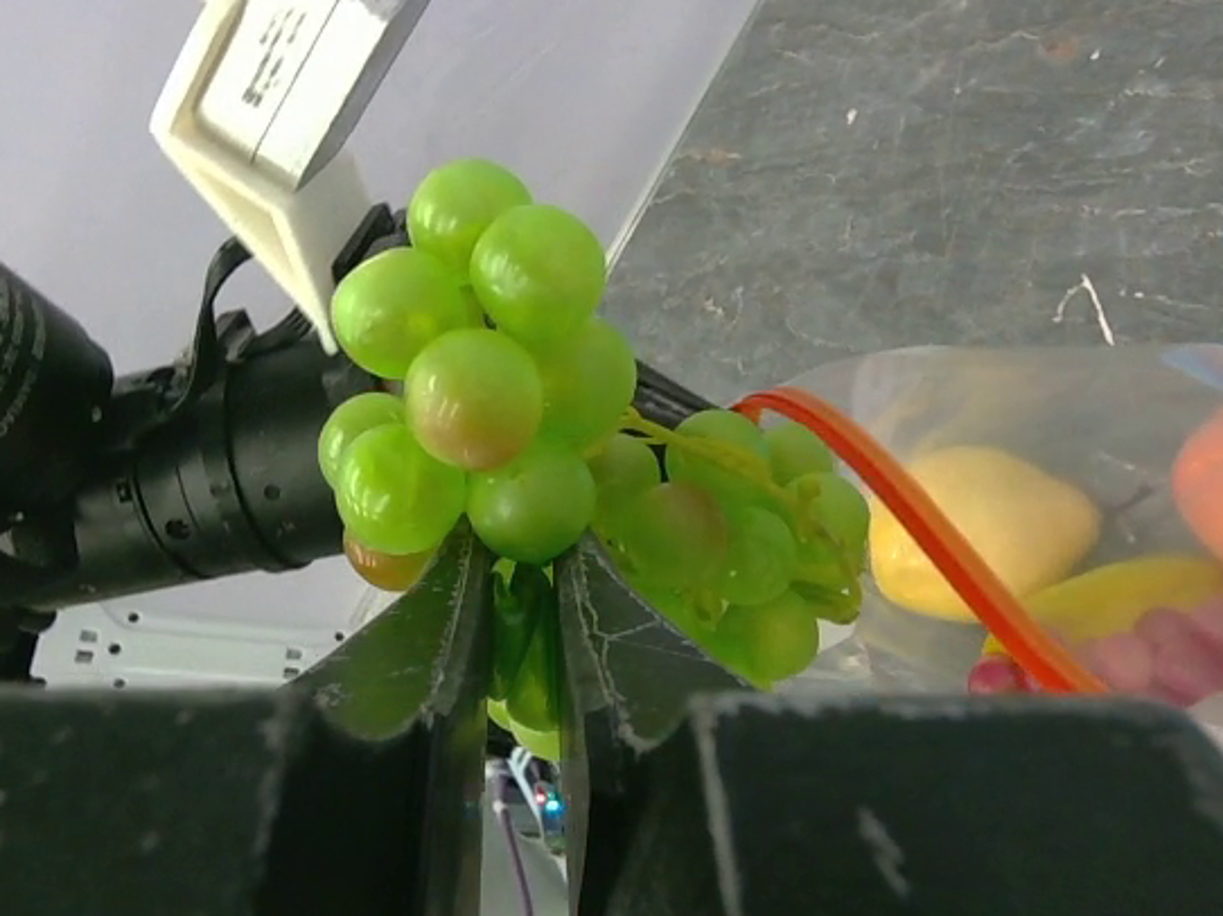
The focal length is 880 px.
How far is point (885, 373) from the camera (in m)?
0.485
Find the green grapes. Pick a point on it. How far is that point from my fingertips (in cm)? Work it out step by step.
Where the fingertips would meet: at (523, 524), depth ≈ 14.9 cm
Green grapes: at (493, 366), depth ≈ 11.3 cm
Forward = object depth − fingertip depth = 11.3 − 14.9 = -3.6 cm
Right of the fingertips ≈ -0.4 cm
Down from the fingertips ≈ -2.4 cm
Distance = √(forward² + right² + down²) = √((-3.6)² + (-0.4)² + (-2.4)²) = 4.3 cm
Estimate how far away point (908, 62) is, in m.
0.538
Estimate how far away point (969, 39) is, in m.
0.507
